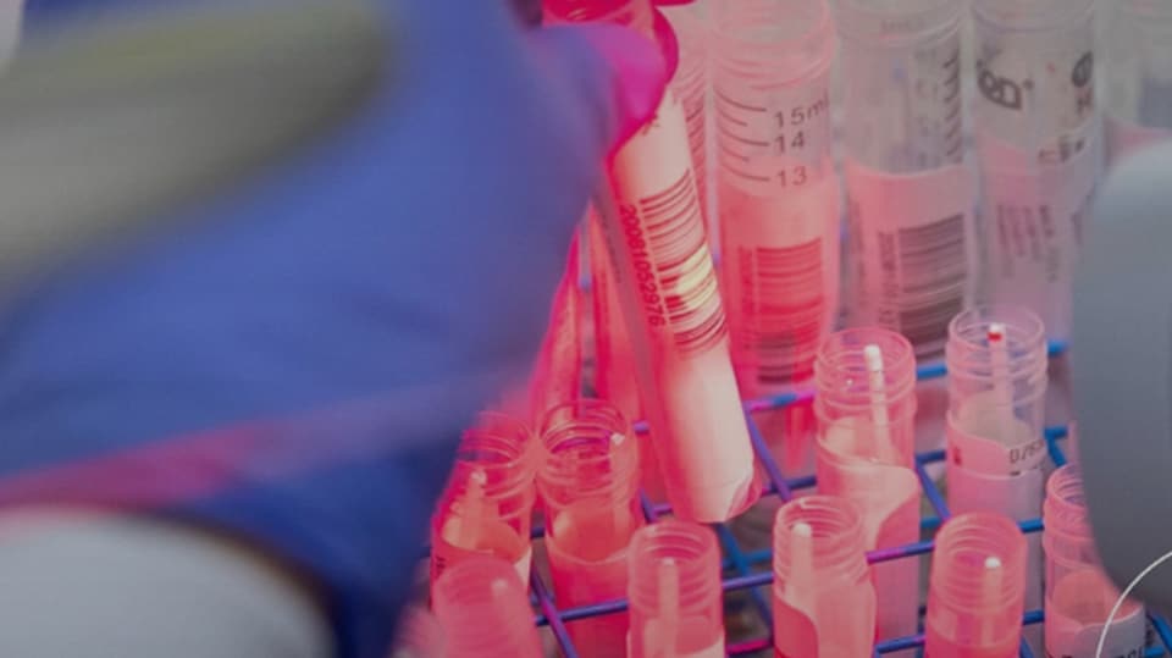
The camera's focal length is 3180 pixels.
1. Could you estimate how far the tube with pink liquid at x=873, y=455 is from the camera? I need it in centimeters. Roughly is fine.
42 cm
